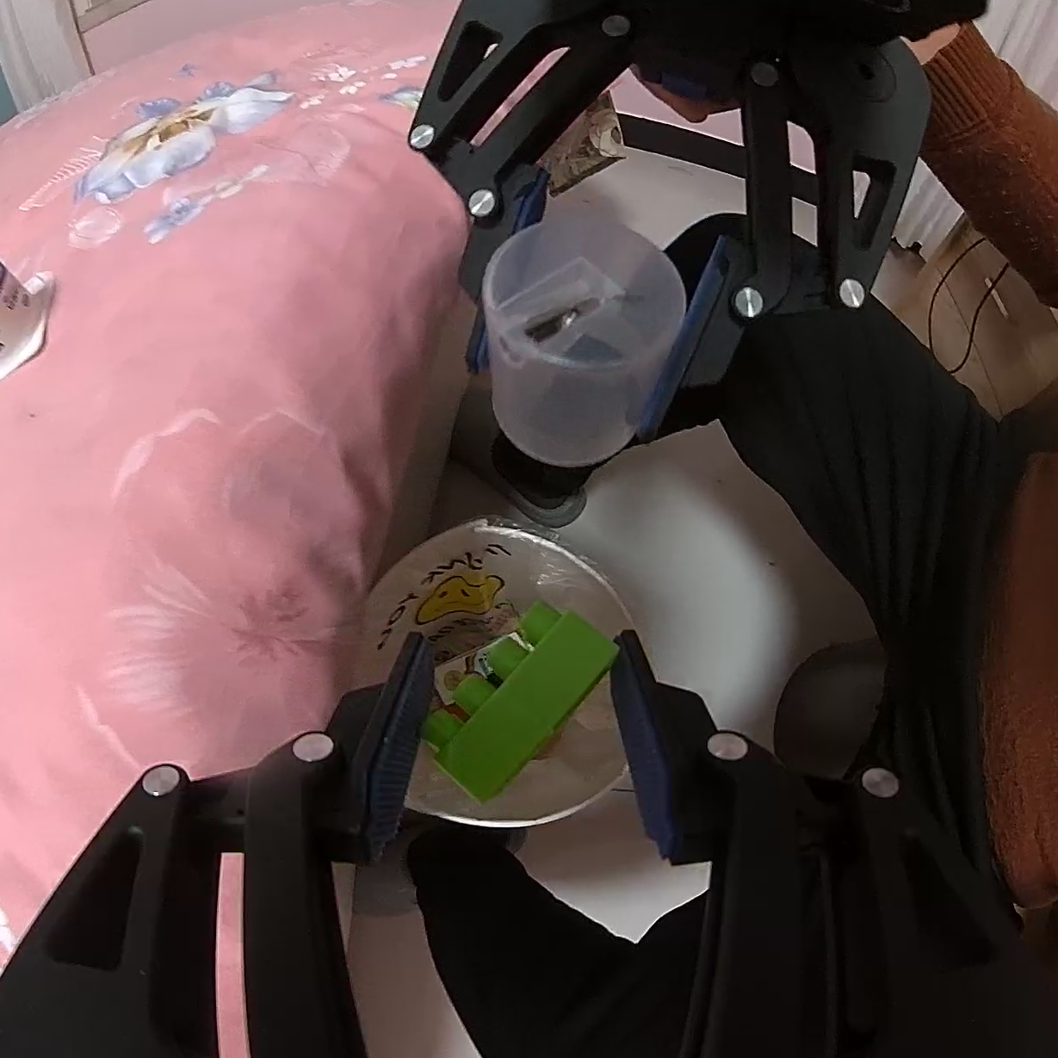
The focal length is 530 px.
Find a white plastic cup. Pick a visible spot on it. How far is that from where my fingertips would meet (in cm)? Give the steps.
Where the fingertips would meet: pixel (524, 655), depth ≈ 13.1 cm
White plastic cup: pixel (584, 305), depth ≈ 10.8 cm
Ahead = object depth − fingertip depth = 10.8 − 13.1 = -2.3 cm
Right of the fingertips ≈ 1.3 cm
Down from the fingertips ≈ -8.1 cm
Straight-line distance = √(ahead² + right² + down²) = √((-2.3)² + 1.3² + (-8.1)²) = 8.5 cm
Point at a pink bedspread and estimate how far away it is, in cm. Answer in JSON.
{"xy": [144, 534], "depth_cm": 13.9}
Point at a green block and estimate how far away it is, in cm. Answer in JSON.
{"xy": [570, 658], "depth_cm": 10.5}
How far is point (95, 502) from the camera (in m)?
0.139
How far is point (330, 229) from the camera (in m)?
0.200
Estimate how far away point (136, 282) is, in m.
0.188
